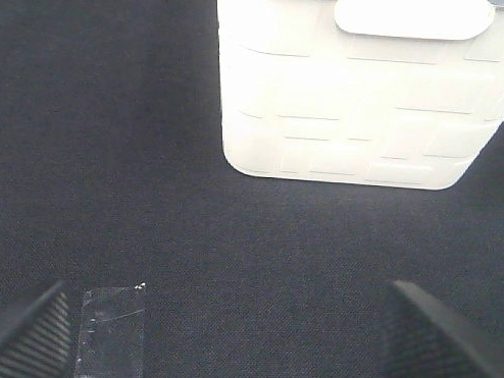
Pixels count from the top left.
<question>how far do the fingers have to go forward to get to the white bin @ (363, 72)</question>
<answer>Around 244 millimetres forward.</answer>
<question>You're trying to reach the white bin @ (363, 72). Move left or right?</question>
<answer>Right, judging by the image.</answer>
